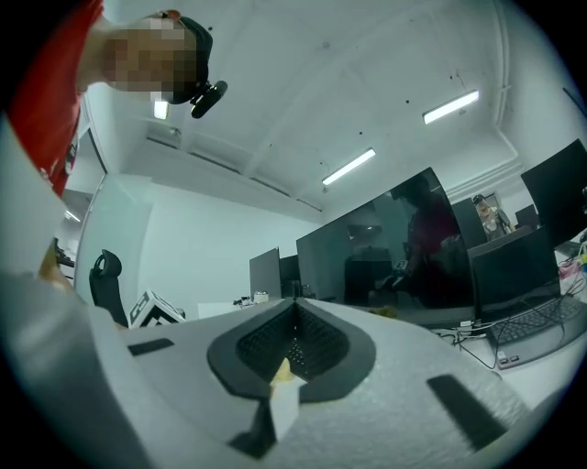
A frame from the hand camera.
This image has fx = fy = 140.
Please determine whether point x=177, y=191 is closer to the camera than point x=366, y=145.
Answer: Yep.
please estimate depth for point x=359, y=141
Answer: 2.44 meters.
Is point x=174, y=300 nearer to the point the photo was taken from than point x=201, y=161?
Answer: Yep.
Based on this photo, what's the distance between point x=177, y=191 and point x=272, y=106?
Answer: 2.23 meters.
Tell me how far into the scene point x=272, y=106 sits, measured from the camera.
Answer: 1.83 meters.
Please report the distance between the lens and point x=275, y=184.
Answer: 3.70 meters.
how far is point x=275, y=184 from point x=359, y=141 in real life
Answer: 2.33 meters.
